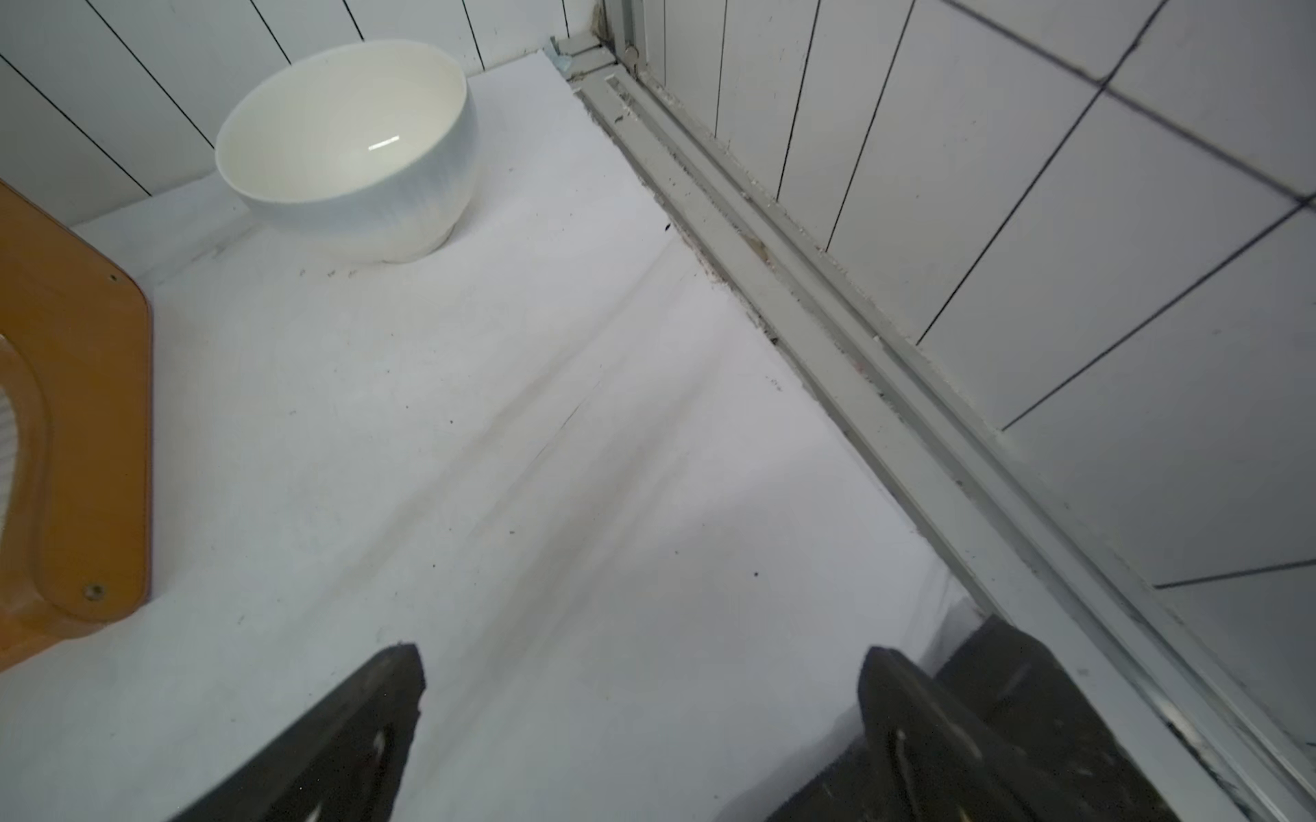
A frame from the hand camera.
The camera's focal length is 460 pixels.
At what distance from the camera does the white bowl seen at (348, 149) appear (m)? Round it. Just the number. 0.26
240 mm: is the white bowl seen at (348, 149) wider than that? No.
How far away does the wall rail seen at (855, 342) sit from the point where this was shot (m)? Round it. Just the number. 0.23
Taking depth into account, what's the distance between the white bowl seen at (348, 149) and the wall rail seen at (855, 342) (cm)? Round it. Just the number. 29
